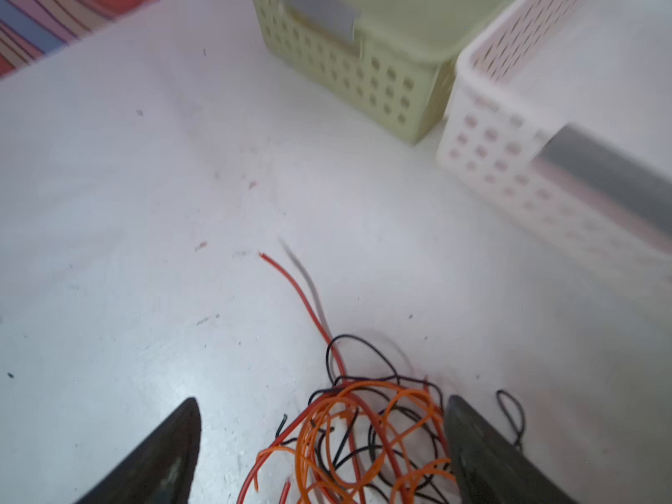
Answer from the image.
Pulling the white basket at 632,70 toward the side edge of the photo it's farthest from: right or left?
left
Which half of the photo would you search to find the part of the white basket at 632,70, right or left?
right
